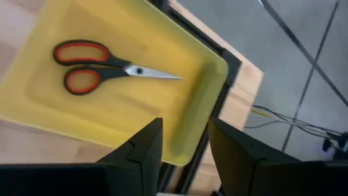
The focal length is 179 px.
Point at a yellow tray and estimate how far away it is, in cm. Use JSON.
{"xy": [108, 117], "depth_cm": 27.8}
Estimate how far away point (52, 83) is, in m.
0.238
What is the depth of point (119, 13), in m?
0.264
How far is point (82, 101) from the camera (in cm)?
25.7
